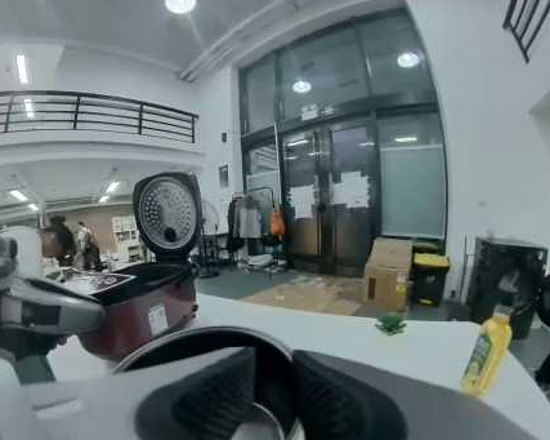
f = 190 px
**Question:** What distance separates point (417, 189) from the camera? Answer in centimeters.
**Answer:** 230.6 cm

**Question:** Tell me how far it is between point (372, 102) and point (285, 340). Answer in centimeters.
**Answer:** 317.5 cm

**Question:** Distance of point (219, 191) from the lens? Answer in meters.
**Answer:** 4.098 m

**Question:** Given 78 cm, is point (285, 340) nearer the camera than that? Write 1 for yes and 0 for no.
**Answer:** 1

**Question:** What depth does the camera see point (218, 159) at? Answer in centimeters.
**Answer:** 407.0 cm

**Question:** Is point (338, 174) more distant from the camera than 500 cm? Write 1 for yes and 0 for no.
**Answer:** 0

